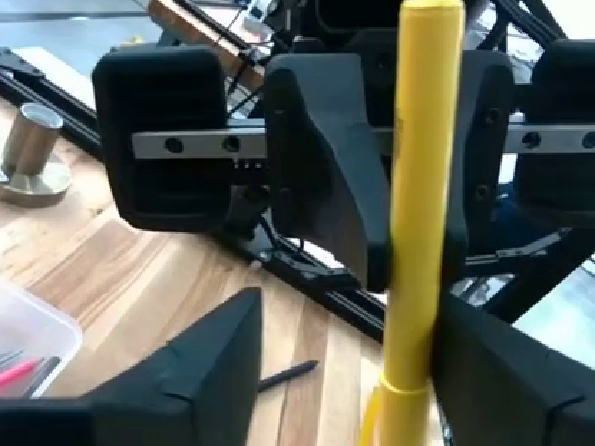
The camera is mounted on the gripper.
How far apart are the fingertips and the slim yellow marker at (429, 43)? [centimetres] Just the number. 6.2
